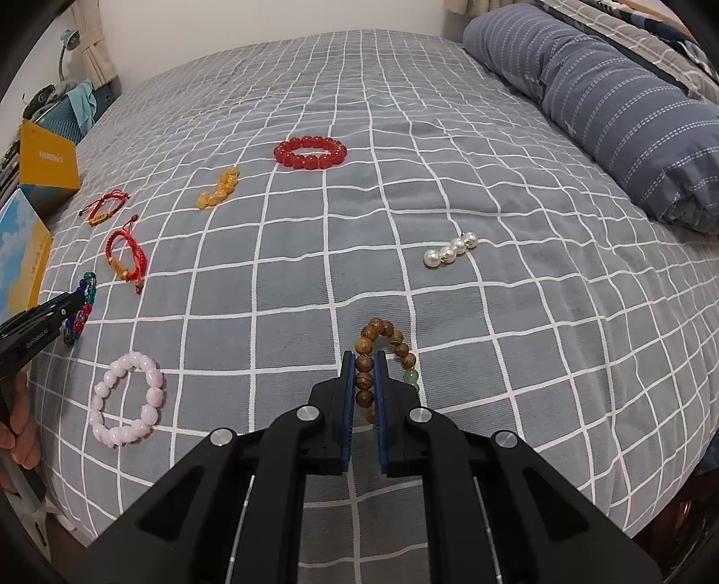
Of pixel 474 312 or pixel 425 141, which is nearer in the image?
pixel 474 312

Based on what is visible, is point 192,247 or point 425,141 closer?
point 192,247

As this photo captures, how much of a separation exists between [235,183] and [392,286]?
0.184 meters

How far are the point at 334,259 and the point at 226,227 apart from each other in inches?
3.77

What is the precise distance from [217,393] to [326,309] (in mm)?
82

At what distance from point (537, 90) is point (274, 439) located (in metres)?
0.743

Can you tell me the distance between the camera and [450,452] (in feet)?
0.202

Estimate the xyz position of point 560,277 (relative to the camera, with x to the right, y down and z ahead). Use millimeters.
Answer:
(149, -12, 176)

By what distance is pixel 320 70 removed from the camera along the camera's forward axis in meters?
0.519

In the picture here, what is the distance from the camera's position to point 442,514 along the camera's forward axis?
0.043m

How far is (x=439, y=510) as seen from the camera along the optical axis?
0.145 ft

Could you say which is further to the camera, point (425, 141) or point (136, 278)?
point (425, 141)

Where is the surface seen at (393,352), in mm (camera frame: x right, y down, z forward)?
(15, 33, 151)

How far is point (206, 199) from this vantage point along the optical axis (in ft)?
0.701

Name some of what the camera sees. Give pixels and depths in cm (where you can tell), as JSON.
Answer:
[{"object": "wooden bracelet", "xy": [364, 363]}, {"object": "pink bracelet", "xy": [128, 400]}, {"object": "pearls", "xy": [450, 249], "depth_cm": 18.0}, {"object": "red bracelet", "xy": [310, 153]}, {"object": "bed", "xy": [450, 135], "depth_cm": 29.8}, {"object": "amber beads", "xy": [218, 187], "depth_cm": 22.3}]

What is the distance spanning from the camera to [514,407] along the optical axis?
13.0 centimetres

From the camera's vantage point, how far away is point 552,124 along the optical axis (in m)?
0.394

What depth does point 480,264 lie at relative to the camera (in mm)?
182
